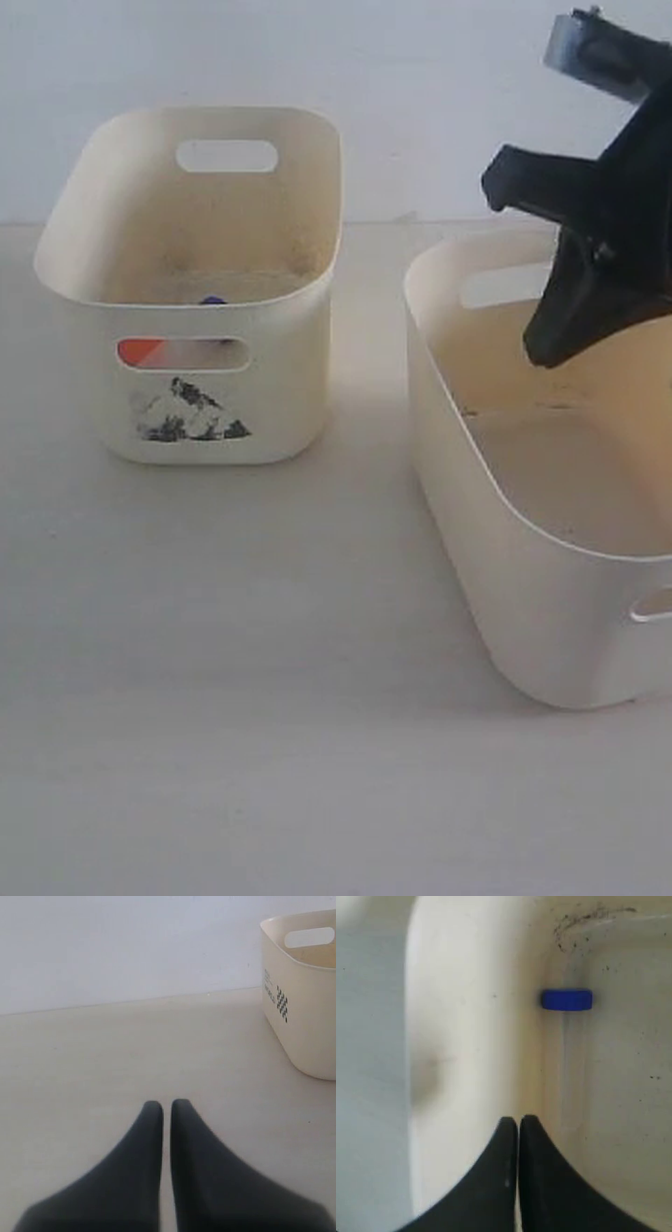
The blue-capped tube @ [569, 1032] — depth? 257 mm
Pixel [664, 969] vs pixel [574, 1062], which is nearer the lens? pixel [664, 969]
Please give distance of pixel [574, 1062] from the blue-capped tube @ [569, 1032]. 23 mm
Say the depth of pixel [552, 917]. 218 mm
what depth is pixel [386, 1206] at 404 mm
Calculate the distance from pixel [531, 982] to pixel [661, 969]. 85 mm
